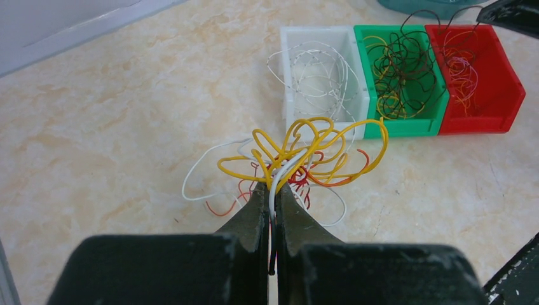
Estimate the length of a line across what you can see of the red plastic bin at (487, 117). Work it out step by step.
True size ≈ 18.1 cm
Edge pixels: (471, 25), (484, 132)
Size in pixels = √((484 - 471)² + (132 - 25)²) = 108 px
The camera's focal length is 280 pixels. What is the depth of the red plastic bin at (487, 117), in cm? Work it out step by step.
Depth = focal length · true size / size in pixels = 280 · 18.1 / 108 = 46.9 cm
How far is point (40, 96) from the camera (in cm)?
45.9
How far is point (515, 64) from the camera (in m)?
0.53
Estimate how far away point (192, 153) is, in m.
0.43
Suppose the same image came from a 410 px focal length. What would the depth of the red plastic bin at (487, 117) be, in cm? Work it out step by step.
Depth = focal length · true size / size in pixels = 410 · 18.1 / 108 = 68.7 cm
